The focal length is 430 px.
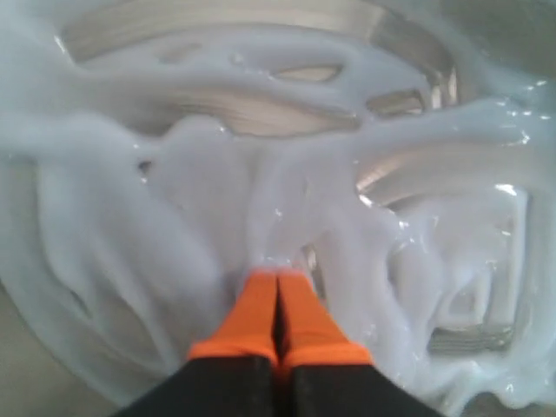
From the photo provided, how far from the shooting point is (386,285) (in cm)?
13.6

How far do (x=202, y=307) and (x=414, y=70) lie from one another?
0.300 feet

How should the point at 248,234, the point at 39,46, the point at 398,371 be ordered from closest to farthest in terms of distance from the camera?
1. the point at 39,46
2. the point at 248,234
3. the point at 398,371

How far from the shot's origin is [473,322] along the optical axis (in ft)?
0.484

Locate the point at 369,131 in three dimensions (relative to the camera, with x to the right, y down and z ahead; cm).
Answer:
(2.7, -1.7, 12.4)

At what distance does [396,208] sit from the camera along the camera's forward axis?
0.433 feet

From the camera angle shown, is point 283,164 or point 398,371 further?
point 398,371

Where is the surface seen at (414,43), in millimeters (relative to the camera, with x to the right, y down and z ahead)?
(39, -41, 122)

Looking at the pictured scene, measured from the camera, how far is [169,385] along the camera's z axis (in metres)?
0.065

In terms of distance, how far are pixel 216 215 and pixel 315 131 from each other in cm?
3.7

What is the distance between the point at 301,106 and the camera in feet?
0.389

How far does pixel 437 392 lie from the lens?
0.495 feet

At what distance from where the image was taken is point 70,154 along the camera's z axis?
109 millimetres

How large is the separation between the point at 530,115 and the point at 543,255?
0.049 meters

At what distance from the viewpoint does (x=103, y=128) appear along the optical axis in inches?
4.30

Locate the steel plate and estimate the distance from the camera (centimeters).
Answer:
(261,17), 11.1 centimeters

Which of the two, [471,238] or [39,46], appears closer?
[39,46]

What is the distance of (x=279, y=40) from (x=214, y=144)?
0.033 meters
